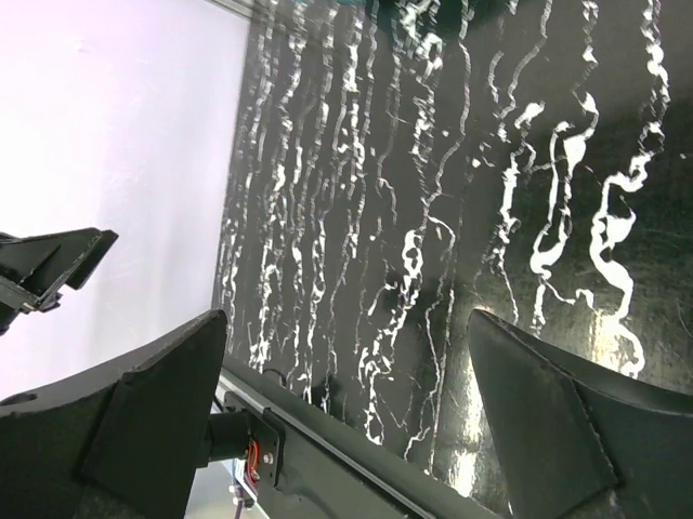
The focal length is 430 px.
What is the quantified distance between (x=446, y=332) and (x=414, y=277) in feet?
0.202

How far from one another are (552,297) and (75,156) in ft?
2.529

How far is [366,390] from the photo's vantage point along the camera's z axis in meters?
0.418

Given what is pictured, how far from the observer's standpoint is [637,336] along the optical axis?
0.771 feet

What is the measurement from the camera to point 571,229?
272mm

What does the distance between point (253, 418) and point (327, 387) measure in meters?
0.180

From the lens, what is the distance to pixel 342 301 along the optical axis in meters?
0.468

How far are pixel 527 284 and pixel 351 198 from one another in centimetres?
23.9

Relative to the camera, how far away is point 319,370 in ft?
1.605

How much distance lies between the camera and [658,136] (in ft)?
0.780

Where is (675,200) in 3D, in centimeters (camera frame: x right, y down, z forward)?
(17.6, -3.5, 22.8)

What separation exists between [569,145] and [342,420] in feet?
1.084

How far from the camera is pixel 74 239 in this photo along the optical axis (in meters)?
0.394

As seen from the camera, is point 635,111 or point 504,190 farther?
point 504,190

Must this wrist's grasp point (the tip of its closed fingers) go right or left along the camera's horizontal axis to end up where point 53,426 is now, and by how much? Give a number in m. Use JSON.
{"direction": "left", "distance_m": 0.043}

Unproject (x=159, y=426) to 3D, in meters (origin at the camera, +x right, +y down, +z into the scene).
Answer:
(-0.044, 0.038, 0.097)

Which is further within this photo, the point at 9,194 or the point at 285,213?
the point at 9,194

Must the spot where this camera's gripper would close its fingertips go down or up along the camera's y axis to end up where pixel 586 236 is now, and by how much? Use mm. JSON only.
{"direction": "up", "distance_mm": 37}

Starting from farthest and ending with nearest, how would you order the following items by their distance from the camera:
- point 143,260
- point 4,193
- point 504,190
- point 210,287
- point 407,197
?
point 210,287
point 143,260
point 4,193
point 407,197
point 504,190

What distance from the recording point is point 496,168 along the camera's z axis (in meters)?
0.325

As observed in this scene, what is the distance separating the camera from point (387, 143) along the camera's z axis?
438mm

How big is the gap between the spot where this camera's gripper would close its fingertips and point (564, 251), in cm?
19.1

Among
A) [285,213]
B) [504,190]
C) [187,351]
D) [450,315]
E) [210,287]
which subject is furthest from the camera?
[210,287]

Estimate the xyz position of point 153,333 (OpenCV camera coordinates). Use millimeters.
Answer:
(-386, 136, 823)

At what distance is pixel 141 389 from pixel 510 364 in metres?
0.089

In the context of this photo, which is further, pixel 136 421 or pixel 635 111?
pixel 635 111

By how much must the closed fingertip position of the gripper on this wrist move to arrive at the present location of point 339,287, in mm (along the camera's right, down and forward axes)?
(-11, 6, 328)
